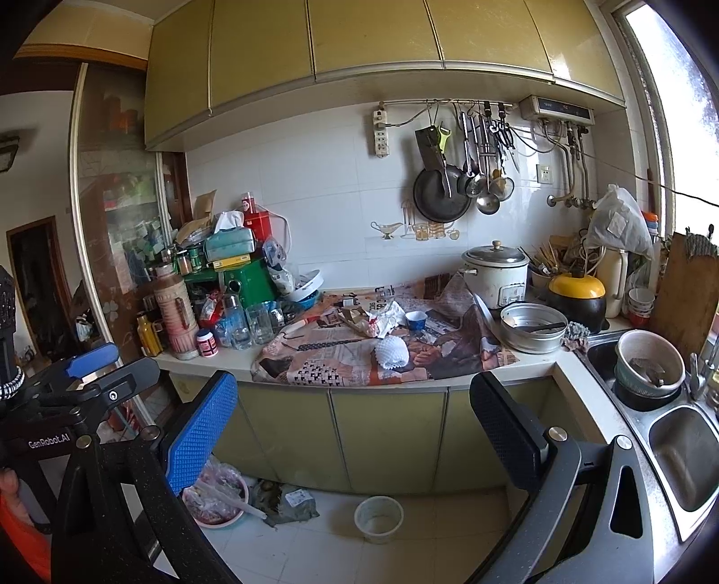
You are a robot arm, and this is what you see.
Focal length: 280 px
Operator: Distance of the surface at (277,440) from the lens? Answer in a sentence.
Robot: I'd estimate 882 mm.
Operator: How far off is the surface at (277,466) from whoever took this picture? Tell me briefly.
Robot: Maybe 960 mm.
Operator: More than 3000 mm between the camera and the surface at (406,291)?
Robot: No
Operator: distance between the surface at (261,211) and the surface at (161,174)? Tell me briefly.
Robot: Roughly 561 mm in a straight line.
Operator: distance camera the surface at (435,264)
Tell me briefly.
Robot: Roughly 1115 mm from the viewpoint.
